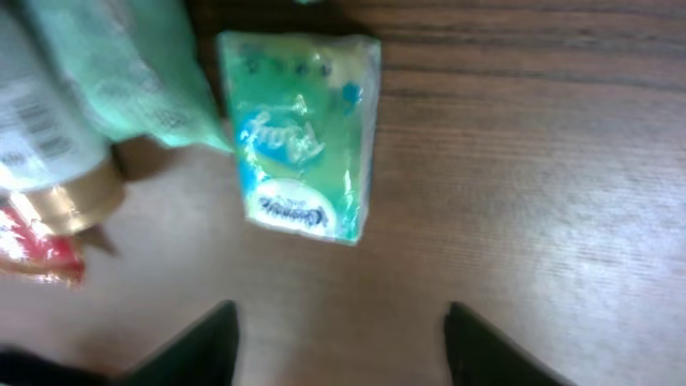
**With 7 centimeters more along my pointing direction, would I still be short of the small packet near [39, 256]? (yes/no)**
yes

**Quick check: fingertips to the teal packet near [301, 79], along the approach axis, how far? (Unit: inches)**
around 1.7 inches

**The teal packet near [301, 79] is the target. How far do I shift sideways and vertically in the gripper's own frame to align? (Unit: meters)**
0.012 meters left, 0.058 meters up

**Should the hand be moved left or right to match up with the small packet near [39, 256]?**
left

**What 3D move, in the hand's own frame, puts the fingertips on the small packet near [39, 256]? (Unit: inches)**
7.6 inches left, 2.3 inches down, 4.4 inches forward

